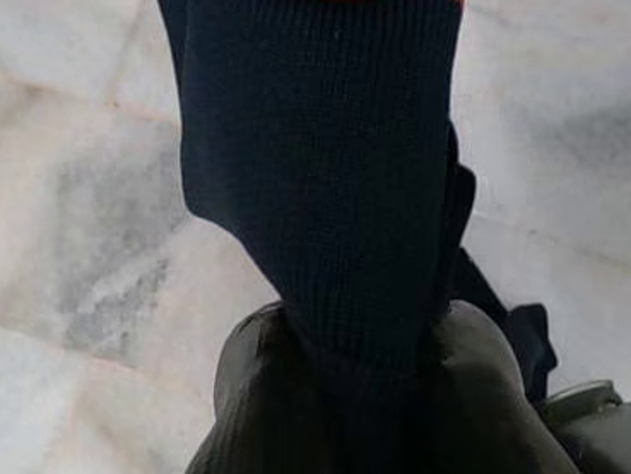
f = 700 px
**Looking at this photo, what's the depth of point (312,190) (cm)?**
It's roughly 7.1 cm from the lens.

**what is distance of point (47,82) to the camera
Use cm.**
About 69.6 cm.

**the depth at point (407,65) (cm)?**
Roughly 7.3 cm from the viewpoint.

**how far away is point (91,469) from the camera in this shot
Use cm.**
65.9 cm from the camera.

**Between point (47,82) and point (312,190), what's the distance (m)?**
Somewhere around 0.695 m.

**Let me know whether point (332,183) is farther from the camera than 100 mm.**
No.

